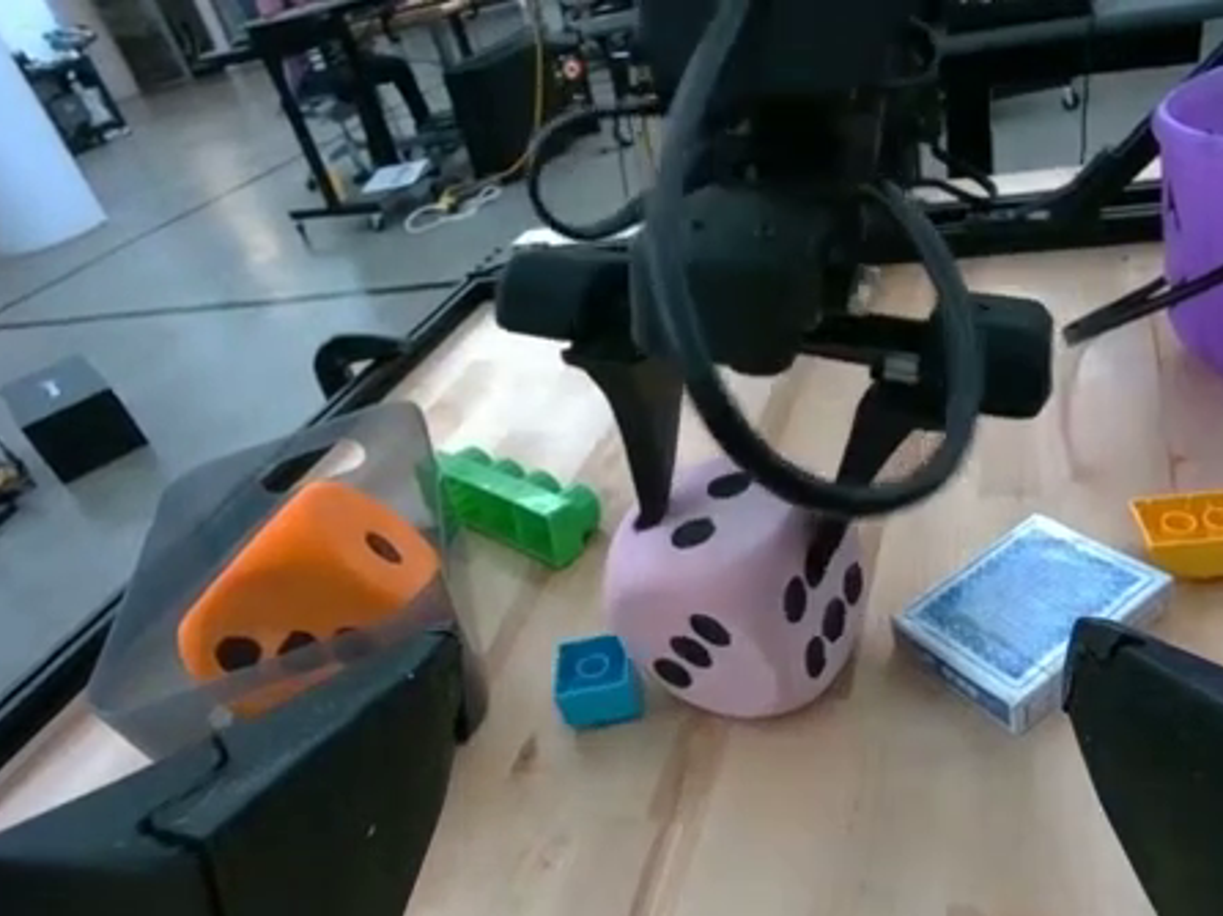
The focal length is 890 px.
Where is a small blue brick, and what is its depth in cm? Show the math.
Pixel: (596, 681)
Edges: (597, 637), (597, 728)
Size in pixels = 728 - 637 = 91 px
Real size ≈ 3.8 cm
Distance = focal length · real size / size in pixels = 890 · 3.8 / 91 = 37.2 cm
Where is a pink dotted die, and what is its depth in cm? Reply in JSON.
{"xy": [739, 618], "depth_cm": 31.2}
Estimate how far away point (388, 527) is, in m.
0.378
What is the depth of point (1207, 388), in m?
0.473
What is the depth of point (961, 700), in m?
0.344
